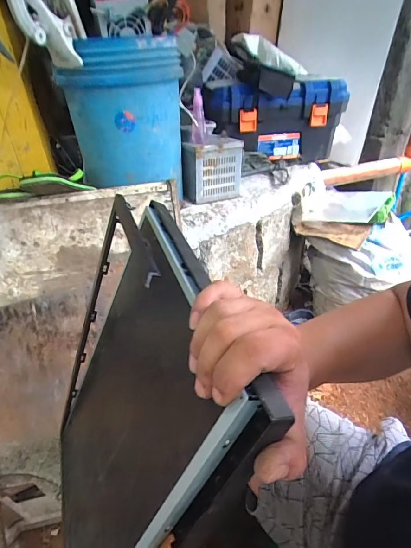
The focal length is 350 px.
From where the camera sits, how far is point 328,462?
1.484 ft

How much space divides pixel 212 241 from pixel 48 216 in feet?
1.39

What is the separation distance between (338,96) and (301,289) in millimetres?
769

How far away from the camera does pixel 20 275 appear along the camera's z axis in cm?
80.2

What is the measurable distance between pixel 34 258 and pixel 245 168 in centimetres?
72.7

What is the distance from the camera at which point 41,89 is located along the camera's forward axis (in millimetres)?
981

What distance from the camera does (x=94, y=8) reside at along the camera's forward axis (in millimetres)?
672

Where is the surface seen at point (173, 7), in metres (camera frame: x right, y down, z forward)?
(-0.067, -0.567, 0.735)

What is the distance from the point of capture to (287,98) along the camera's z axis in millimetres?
1094

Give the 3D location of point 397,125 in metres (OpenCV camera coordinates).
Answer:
(0.965, -0.745, 1.739)

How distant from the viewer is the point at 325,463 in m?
0.45

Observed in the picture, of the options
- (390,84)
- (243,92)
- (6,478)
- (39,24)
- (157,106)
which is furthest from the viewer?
(390,84)

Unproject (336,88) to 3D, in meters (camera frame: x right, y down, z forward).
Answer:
(0.419, -0.592, 1.105)

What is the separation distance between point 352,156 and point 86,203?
144.9 cm

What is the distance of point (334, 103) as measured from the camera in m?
1.13

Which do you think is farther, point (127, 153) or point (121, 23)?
point (127, 153)

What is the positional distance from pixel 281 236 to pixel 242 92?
47.6 cm

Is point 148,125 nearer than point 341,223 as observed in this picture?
Yes

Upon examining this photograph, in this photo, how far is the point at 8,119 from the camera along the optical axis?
2.830 feet

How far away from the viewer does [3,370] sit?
0.76 metres

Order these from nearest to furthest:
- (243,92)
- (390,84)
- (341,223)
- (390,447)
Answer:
(390,447)
(243,92)
(341,223)
(390,84)

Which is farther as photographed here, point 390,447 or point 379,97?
point 379,97

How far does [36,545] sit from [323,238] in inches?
45.06
